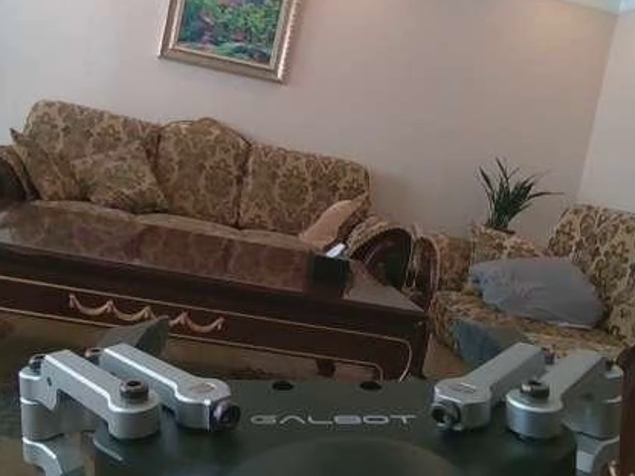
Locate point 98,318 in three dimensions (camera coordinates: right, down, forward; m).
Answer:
(-0.645, 0.235, 1.747)

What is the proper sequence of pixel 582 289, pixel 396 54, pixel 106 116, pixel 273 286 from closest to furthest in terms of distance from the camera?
pixel 273 286
pixel 582 289
pixel 106 116
pixel 396 54

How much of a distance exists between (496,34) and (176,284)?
10.245 feet

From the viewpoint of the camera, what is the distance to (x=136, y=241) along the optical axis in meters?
2.056

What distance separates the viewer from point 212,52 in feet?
11.972

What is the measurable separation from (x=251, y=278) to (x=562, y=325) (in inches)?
50.24

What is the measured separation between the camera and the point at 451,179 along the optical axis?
13.332ft

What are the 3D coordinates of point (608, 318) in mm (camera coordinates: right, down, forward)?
(1156, 315, 2478)

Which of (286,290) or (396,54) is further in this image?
(396,54)

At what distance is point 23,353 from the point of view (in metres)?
2.172

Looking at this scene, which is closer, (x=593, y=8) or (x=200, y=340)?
(x=200, y=340)

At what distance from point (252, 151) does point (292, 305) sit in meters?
1.888

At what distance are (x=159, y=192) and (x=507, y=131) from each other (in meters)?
2.355

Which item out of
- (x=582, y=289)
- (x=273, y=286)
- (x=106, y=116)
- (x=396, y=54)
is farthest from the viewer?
(x=396, y=54)

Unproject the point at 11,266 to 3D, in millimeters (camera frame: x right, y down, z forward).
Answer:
(-875, 81, 1667)

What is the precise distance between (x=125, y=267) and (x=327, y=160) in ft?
6.794

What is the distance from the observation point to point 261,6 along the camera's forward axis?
364.7 centimetres

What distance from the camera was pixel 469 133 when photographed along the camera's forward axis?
13.249 feet

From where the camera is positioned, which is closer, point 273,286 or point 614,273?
point 273,286

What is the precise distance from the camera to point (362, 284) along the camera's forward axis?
2.169m

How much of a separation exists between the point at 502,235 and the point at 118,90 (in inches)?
94.53

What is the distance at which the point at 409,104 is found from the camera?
3.935m

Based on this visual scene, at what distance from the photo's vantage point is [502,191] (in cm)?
396.2
